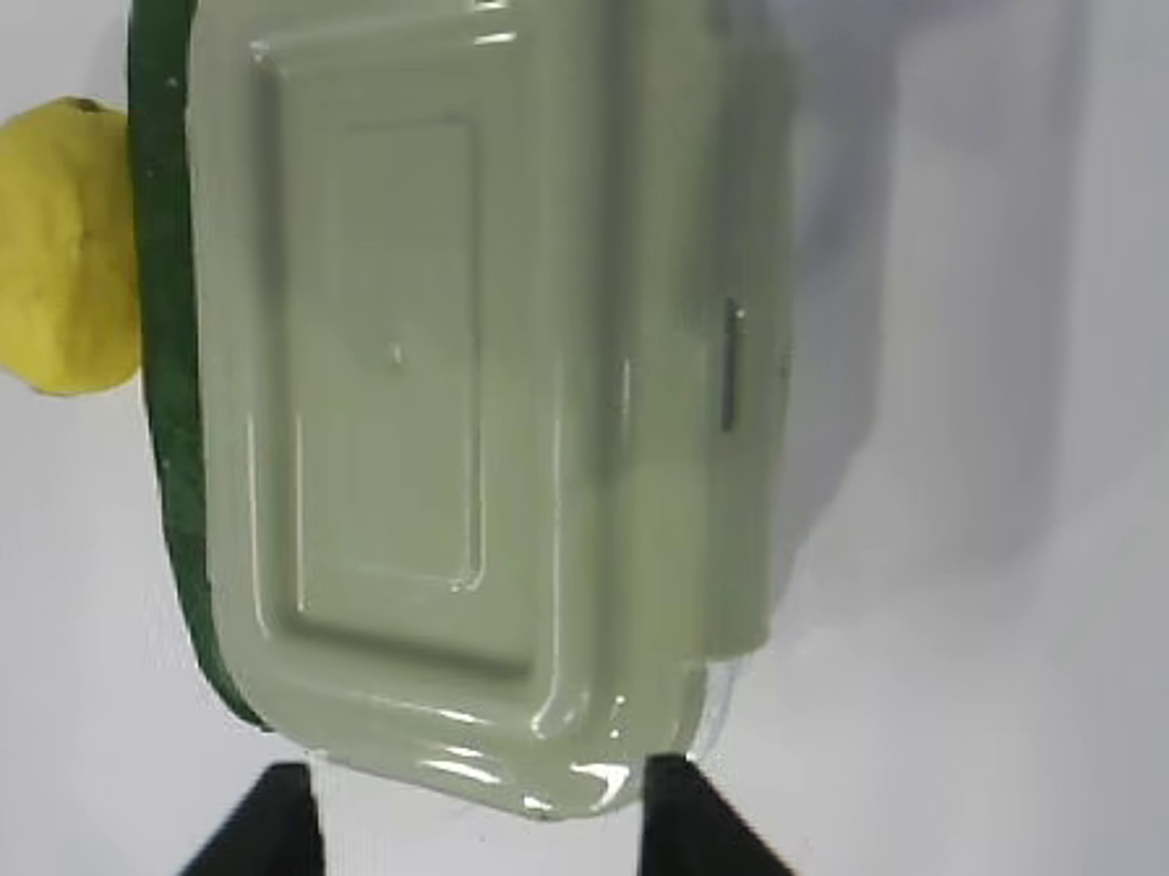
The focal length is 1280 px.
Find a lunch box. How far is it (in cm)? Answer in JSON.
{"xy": [447, 389], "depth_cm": 20.3}
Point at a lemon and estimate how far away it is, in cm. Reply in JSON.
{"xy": [50, 248], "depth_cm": 28.5}
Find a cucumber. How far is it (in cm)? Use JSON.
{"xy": [170, 389], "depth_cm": 27.1}
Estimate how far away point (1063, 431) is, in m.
0.21
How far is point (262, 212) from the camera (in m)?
0.22
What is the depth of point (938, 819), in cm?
23.4
